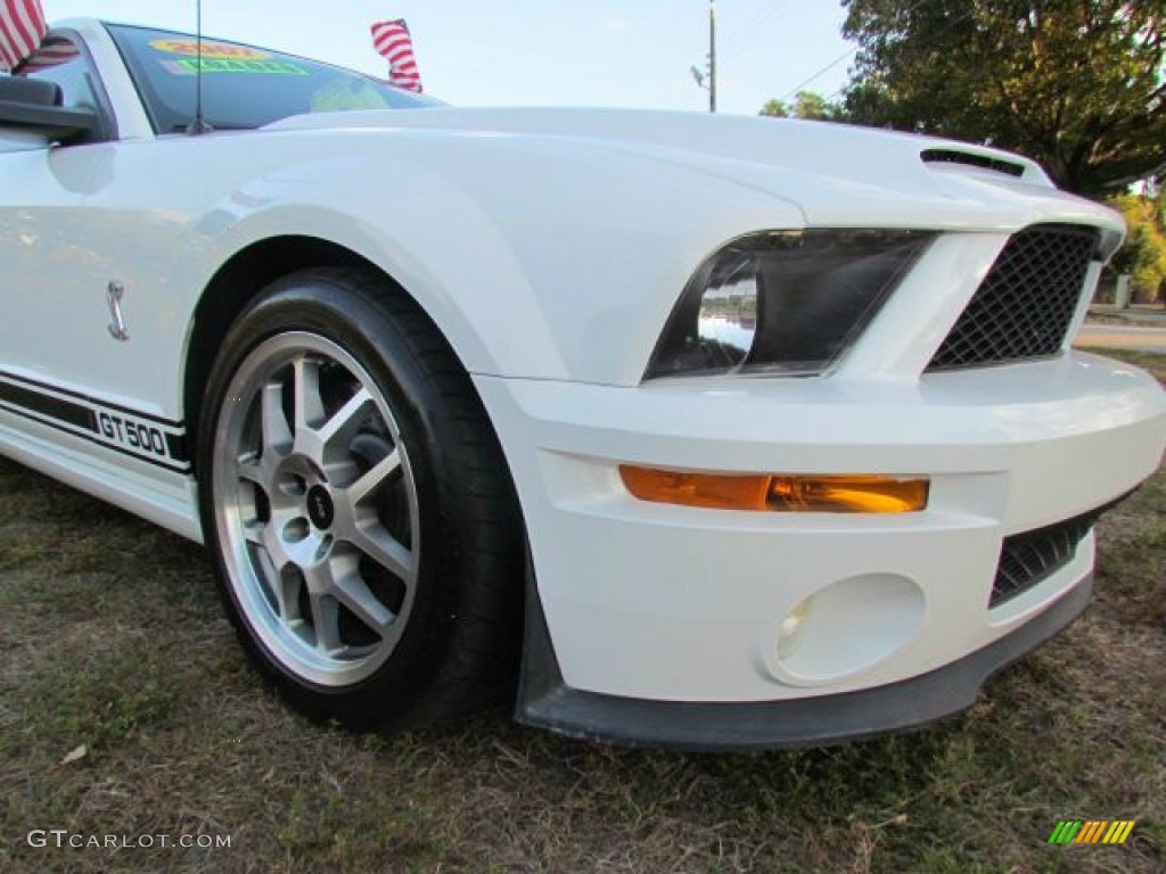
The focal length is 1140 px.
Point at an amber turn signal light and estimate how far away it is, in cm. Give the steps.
Pixel: (778, 491)
Opposite edges: (624, 484), (925, 497)
Span in pixels = √((925 − 624)² + (497 − 484)²) = 301 px
True span ≈ 40.7 cm
Depth = focal length × true span ÷ span in pixels = 1140 × 40.7 ÷ 301 = 154.1 cm
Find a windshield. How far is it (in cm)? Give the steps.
Pixel: (241, 83)
Opposite edges: (130, 68), (440, 104)
Span in pixels = √((440 − 130)² + (104 − 68)²) = 312 px
True span ≈ 71.0 cm
Depth = focal length × true span ÷ span in pixels = 1140 × 71.0 ÷ 312 = 259.4 cm
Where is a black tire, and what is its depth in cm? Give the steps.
Pixel: (341, 547)
Opposite edges: (298, 275), (418, 723)
Span in pixels = √((418 − 298)² + (723 − 275)²) = 464 px
True span ≈ 76.0 cm
Depth = focal length × true span ÷ span in pixels = 1140 × 76.0 ÷ 464 = 186.7 cm
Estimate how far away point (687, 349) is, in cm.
160.2
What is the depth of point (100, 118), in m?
2.45
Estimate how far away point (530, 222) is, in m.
1.64
